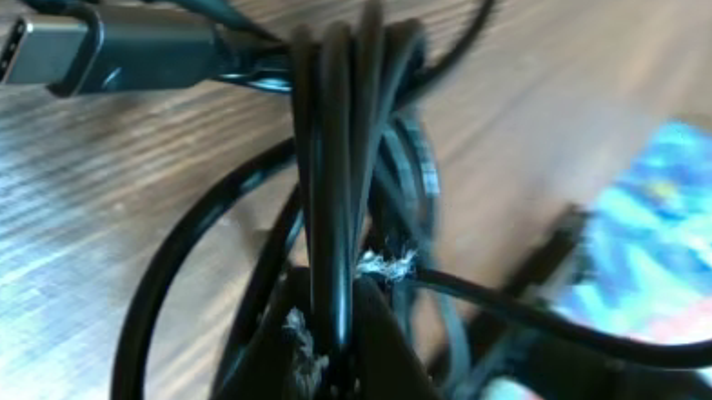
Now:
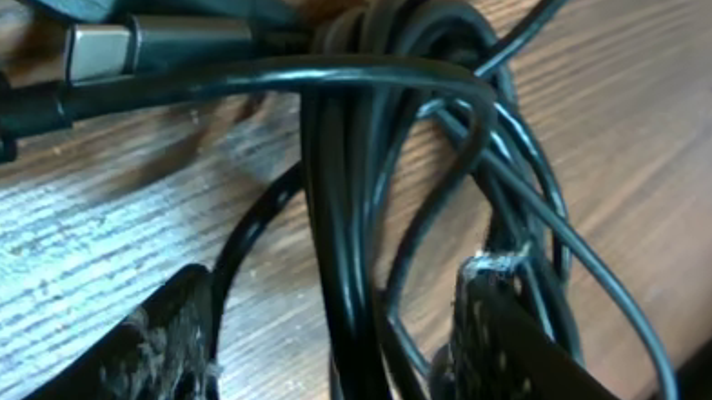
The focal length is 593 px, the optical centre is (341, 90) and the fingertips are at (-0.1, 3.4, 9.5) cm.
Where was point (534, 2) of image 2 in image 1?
out of view
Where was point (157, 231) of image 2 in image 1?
[28, 160]
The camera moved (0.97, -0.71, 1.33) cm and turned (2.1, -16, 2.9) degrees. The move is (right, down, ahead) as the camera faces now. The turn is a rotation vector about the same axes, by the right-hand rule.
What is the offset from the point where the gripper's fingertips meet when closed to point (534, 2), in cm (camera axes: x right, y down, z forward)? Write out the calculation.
Match in image 1: out of view, so can't triangulate
Estimated depth ≈ 16.1 cm
Right of the camera = (x − centre x) × depth ÷ focal length = (534 − 341) × 16.1 ÷ 593 = 5.2 cm
Down from the camera = (y − centre y) × depth ÷ focal length = (2 − 90) × 16.1 ÷ 593 = -2.4 cm
Offset = (right, down, depth) − fingertips = (5.2, -2.4, 16.1) − (-0.1, 3.4, 9.5) = (5.3, -5.8, 6.6) cm
Between the fingers? no
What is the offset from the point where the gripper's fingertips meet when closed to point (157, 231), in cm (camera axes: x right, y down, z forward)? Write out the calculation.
Match in image 1: (28, 160)
Lens distortion: small
With the camera's turn undone = (28, 160) rotated by (-2.1, 16, -2.9) degrees = (220, 185)
Parallax in x = 220 − 157 = 63 px
Pixels from centre = 220 − 341 = -121 px
Depth = (focal length × move right − pixels from centre × move ahead) ÷ parallax = (593 × 0.97 − (-121) × 1.33) ÷ 63 = (575.21 − (-160.93)) ÷ 63 = 736.14 ÷ 63 = 11.7 cm
Right of the camera = (x − centre x) × depth ÷ focal length = (157 − 341) × 11.7 ÷ 593 = -3.6 cm
Down from the camera = (y − centre y) × depth ÷ focal length = (231 − 90) × 11.7 ÷ 593 = 2.8 cm
Offset = (right, down, depth) − fingertips = (-3.6, 2.8, 11.7) − (-0.1, 3.4, 9.5) = (-3.5, -0.6, 2.2) cm
Between the fingers? no
